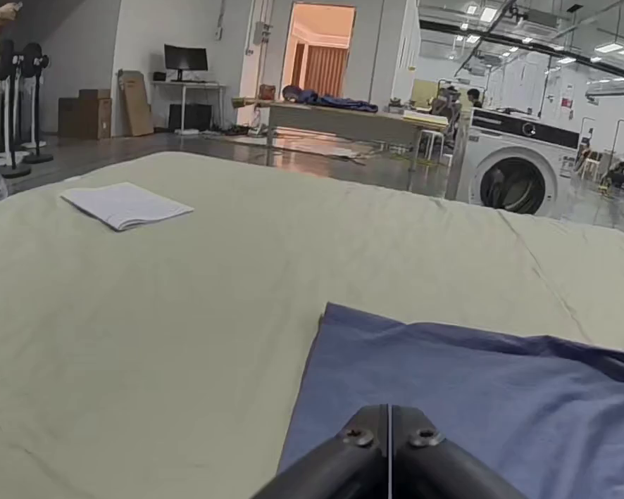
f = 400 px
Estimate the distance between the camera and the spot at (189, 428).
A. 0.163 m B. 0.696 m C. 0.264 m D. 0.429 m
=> C. 0.264 m
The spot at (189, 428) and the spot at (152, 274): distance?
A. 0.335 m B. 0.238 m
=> B. 0.238 m
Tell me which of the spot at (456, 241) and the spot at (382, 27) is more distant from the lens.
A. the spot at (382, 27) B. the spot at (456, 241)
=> A. the spot at (382, 27)
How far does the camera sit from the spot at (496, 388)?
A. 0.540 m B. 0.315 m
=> B. 0.315 m
